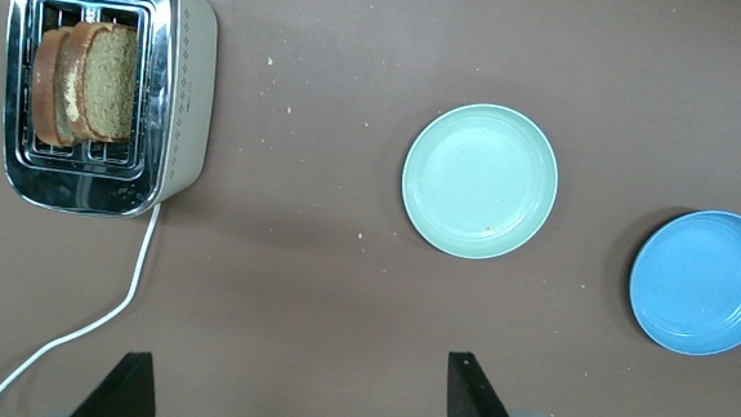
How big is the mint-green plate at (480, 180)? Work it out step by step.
Actual span ~ 19.8 cm
Edge pixels: (402, 181), (557, 181)
Span in pixels = 557 - 402 = 155 px
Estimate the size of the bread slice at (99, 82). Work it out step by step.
Actual span ~ 10.1 cm
Edge pixels: (99, 22), (99, 140)
Span in pixels = 140 - 22 = 118 px
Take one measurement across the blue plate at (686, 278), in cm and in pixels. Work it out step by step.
Actual span ~ 18.7 cm
Edge pixels: (686, 216), (686, 353)
Span in pixels = 353 - 216 = 137 px
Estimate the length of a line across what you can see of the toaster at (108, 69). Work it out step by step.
Actual span ~ 20.6 cm
Edge pixels: (7, 63), (213, 76)
Span in pixels = sqrt((213 - 7)**2 + (76 - 63)**2) = 206 px
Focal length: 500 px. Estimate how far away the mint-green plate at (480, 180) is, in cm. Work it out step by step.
Depth = focal length * actual span / span in pixels = 500 * 19.8 / 155 = 63.9 cm
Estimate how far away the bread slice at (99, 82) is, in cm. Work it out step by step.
Depth = focal length * actual span / span in pixels = 500 * 10.1 / 118 = 42.8 cm
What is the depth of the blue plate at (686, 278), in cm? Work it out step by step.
Depth = focal length * actual span / span in pixels = 500 * 18.7 / 137 = 68.2 cm
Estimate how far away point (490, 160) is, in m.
0.642
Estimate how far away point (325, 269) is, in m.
0.668
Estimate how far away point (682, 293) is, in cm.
67.0
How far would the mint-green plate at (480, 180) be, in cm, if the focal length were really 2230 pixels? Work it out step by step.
Depth = focal length * actual span / span in pixels = 2230 * 19.8 / 155 = 284.9 cm
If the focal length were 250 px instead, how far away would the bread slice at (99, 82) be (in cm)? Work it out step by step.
Depth = focal length * actual span / span in pixels = 250 * 10.1 / 118 = 21.4 cm
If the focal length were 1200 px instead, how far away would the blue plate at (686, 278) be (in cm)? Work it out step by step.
Depth = focal length * actual span / span in pixels = 1200 * 18.7 / 137 = 163.8 cm
